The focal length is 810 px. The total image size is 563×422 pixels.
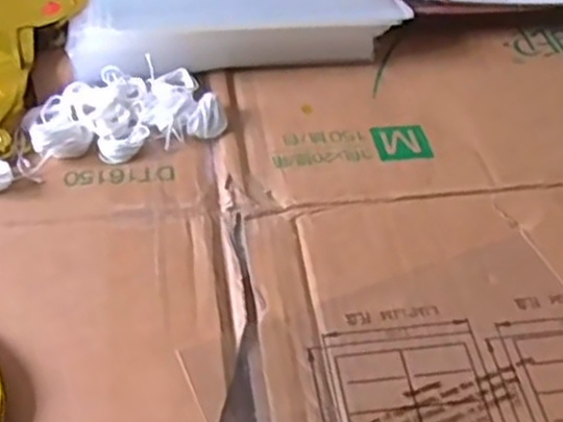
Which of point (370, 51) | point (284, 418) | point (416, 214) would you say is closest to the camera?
point (284, 418)

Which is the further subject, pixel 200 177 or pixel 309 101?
pixel 309 101

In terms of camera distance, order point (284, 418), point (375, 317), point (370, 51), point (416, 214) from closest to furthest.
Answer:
point (284, 418) < point (375, 317) < point (416, 214) < point (370, 51)

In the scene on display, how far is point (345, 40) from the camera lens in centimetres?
55.7

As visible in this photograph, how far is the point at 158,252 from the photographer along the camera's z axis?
0.43 metres

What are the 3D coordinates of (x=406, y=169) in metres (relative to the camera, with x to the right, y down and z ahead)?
(0.074, -0.025, 0.485)

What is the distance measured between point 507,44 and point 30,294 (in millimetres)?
379

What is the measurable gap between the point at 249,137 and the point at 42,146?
0.12 metres

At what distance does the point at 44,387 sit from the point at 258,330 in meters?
0.10

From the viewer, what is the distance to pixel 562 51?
586 millimetres

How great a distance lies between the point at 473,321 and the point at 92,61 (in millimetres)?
289

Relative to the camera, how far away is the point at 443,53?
0.58 meters

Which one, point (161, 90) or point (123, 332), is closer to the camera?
point (123, 332)

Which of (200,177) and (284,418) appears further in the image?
(200,177)

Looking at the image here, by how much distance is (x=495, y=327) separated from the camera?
40.7 cm

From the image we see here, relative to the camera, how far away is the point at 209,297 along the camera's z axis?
1.364 ft

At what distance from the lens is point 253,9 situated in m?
0.56

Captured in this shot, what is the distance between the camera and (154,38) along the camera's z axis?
522 millimetres

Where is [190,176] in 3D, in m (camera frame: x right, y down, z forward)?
(-0.054, -0.020, 0.480)

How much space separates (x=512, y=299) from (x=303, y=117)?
179 millimetres

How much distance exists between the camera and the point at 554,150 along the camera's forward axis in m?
0.50

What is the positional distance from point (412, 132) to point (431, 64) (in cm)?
8.3

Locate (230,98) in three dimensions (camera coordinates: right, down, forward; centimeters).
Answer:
(-3.4, -7.5, 53.8)
